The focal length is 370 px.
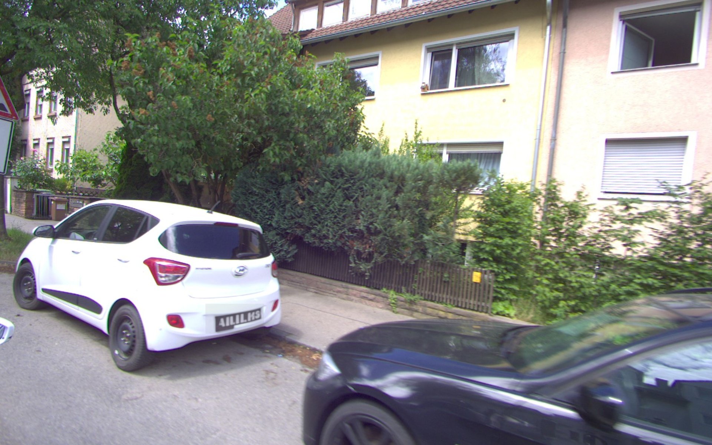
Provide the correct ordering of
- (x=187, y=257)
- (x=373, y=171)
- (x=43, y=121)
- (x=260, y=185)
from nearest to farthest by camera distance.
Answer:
1. (x=187, y=257)
2. (x=373, y=171)
3. (x=260, y=185)
4. (x=43, y=121)

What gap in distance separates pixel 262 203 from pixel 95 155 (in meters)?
15.4

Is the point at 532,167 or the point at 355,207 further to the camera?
the point at 532,167

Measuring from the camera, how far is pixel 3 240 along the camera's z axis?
775cm

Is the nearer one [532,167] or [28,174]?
[532,167]

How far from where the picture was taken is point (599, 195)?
840 cm

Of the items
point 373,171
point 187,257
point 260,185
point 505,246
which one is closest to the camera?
point 187,257

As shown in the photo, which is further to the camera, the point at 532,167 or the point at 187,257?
the point at 532,167

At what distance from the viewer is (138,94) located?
5190 millimetres

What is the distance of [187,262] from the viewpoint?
3.32 metres

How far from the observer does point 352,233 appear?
6431 millimetres

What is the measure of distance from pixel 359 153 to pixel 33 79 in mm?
10285

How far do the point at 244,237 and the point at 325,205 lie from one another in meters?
2.58

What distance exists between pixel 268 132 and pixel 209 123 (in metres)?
1.21

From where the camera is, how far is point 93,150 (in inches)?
765

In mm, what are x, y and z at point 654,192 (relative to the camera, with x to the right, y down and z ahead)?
(6469, -840, 7982)

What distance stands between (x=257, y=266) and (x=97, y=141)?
819 inches

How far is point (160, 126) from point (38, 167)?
2281cm

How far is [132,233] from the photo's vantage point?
3620 millimetres

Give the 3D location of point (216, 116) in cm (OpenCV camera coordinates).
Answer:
(-244, -192, 632)

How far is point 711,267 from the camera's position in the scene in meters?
4.49

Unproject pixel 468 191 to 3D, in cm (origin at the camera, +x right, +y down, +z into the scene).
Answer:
(168, -60, 553)

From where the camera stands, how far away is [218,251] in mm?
3659
